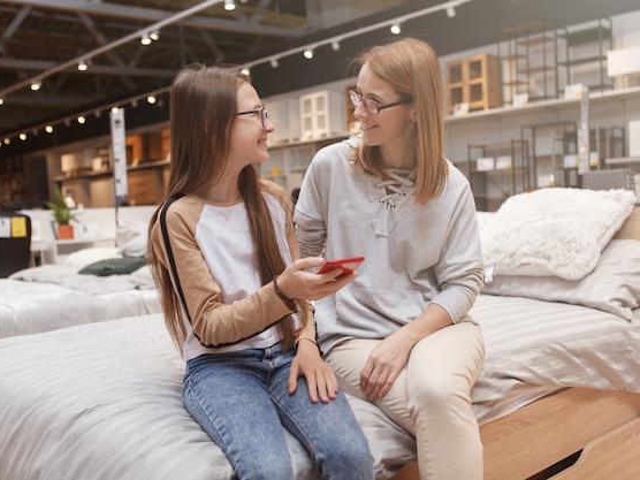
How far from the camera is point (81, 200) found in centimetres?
1408

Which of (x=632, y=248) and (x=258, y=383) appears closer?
(x=258, y=383)

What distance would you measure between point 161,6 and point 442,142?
7690 mm

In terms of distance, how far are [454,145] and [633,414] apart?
5010 millimetres

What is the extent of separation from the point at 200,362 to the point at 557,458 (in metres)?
1.02

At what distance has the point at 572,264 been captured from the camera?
7.46ft

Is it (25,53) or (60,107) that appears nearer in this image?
(25,53)

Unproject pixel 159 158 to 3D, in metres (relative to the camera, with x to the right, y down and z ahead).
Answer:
(-2.66, -1.35, 11.19)

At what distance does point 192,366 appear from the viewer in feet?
4.67

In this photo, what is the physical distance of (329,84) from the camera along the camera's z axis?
26.9 ft

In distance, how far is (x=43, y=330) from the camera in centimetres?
325

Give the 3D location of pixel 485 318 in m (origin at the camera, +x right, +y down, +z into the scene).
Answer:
(0.52, 0.24, 2.10)

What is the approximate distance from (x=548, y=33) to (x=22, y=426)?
5.71 metres

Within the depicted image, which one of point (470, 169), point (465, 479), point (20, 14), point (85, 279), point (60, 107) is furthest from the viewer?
point (60, 107)

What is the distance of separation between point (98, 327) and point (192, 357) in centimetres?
109

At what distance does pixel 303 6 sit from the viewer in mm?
8956

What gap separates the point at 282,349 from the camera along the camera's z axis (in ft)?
4.89

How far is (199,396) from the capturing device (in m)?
1.33

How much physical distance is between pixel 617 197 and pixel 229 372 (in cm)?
174

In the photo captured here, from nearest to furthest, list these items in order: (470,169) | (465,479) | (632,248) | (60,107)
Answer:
(465,479)
(632,248)
(470,169)
(60,107)

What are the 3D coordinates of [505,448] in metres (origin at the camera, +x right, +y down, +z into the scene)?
(0.45, 0.50, 1.61)

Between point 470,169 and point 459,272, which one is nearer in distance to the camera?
point 459,272

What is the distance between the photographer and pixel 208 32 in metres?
9.88
